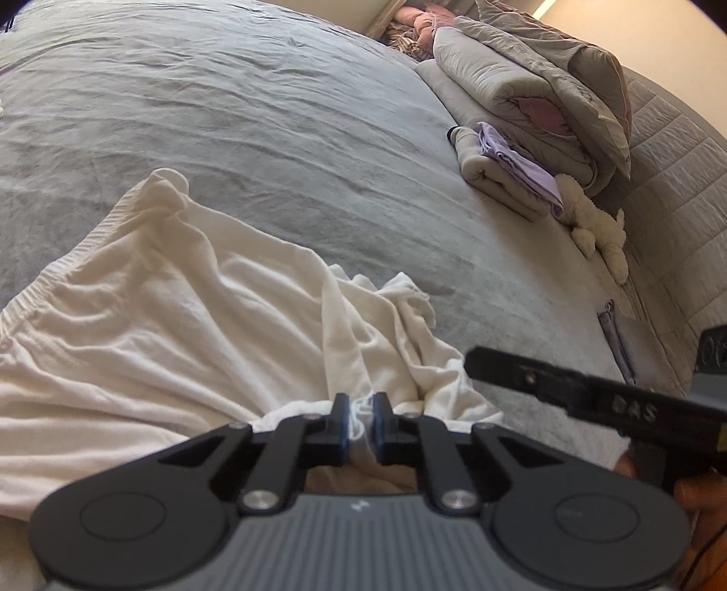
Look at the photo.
Has the point at <644, 272> got more than 20 inches of space between it and the camera? Answer: Yes
Has the point at <337, 284> got more than 18 inches of space between it and the camera? Answer: No
Has the point at <447, 207> got more than 40 inches of space between it and the camera? Answer: No
